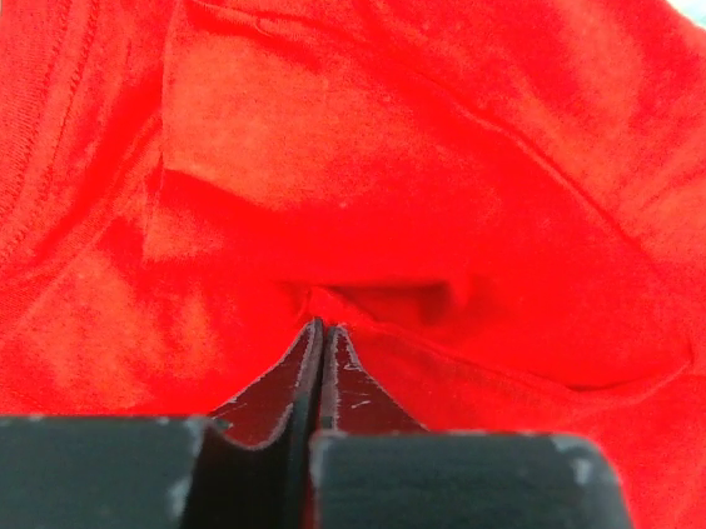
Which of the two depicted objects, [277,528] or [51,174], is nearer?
[277,528]

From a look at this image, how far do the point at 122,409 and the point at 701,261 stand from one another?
0.638 ft

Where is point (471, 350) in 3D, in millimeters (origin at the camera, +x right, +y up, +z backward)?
(40, -29, -166)

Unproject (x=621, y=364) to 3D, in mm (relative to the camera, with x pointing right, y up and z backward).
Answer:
(91, -34, -165)

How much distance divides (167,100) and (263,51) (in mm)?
33

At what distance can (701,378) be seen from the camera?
176 millimetres

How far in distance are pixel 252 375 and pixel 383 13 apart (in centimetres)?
12.1

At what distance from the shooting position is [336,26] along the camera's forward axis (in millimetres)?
152

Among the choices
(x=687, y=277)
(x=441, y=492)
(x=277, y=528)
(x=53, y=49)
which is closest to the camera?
(x=441, y=492)

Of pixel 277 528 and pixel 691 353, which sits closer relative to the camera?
pixel 277 528

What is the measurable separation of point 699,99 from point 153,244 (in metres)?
0.178

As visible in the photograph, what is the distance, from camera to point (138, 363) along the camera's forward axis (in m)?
0.152

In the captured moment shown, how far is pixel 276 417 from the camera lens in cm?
7.9

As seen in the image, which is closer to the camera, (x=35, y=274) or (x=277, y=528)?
(x=277, y=528)

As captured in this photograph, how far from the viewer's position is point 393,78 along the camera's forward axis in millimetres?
158

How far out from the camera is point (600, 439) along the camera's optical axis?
179mm

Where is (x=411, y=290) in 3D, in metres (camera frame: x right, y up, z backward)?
(0.019, -0.009, -0.163)

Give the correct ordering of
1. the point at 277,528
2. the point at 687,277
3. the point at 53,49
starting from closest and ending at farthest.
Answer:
the point at 277,528 → the point at 53,49 → the point at 687,277

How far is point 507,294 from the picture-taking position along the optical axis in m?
0.164

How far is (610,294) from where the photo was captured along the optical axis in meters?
0.162

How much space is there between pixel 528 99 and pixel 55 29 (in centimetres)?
14.7

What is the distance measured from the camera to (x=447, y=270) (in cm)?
15.9

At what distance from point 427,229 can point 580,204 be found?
5.1cm
